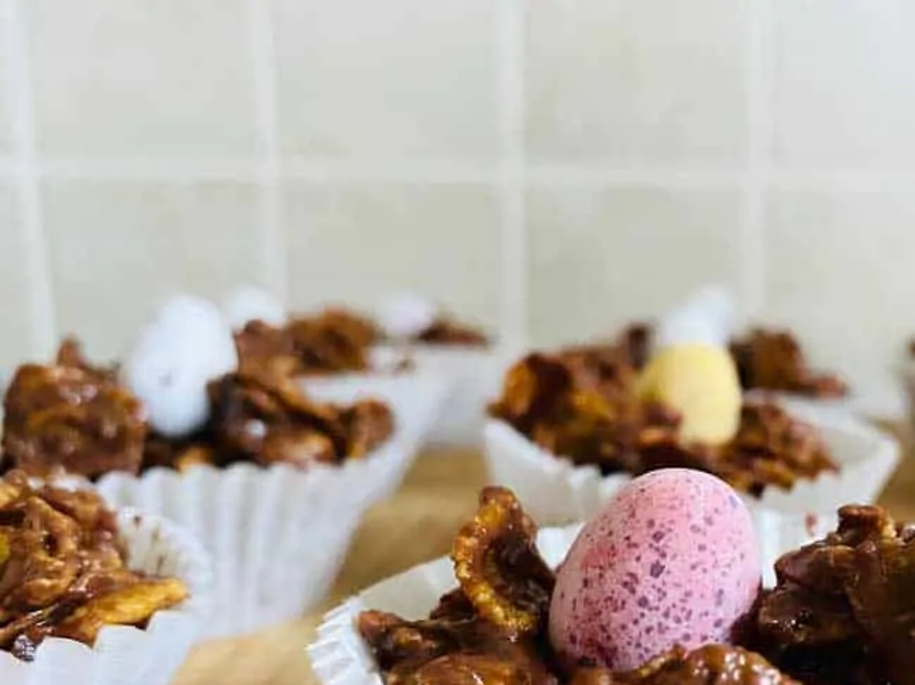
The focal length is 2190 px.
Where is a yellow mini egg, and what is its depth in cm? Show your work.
Location: (697, 388)
Opposite edges: (656, 353), (735, 427)
Size in the image = sqrt((735 - 656)**2 + (427 - 353)**2) = 108 px
Physical size ~ 1.7 cm
Depth = focal length * physical size / size in the image = 2190 * 1.7 / 108 = 34.5 cm
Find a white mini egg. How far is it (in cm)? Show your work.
Location: (179, 364)
Opposite edges: (157, 430), (199, 299)
Size in the image = sqrt((199 - 157)**2 + (430 - 299)**2) = 138 px
Physical size ~ 1.9 cm
Depth = focal length * physical size / size in the image = 2190 * 1.9 / 138 = 30.2 cm
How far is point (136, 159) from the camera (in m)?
0.444
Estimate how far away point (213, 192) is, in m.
0.447
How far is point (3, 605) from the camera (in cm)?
24.1
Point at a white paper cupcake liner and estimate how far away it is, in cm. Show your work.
Location: (597, 489)
Opposite edges: (492, 478), (897, 461)
Size in the image = sqrt((897 - 492)**2 + (478 - 461)**2) = 405 px
Physical size ~ 5.9 cm
Depth = focal length * physical size / size in the image = 2190 * 5.9 / 405 = 31.9 cm
